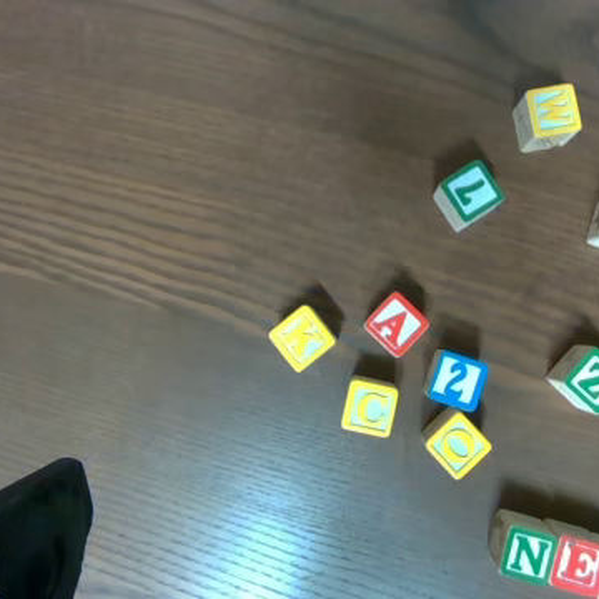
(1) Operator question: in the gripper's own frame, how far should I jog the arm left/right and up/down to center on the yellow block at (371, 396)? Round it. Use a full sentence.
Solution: Aligning the claw with the yellow block at (371, 396) in the gripper frame takes 1 in to the right and 5 in down.
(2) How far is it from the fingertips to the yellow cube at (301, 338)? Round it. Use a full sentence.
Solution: The Euclidean distance from the gripper fingertips to the yellow cube at (301, 338) is 9 in.
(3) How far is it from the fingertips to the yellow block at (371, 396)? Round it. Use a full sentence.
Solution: The Euclidean distance from the gripper fingertips to the yellow block at (371, 396) is 9 in.
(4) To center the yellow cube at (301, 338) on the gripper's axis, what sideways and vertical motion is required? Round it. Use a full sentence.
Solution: The in-plane displacement from the gripper axis to the yellow cube at (301, 338) amounts to 1 in to the left and 4 in down.
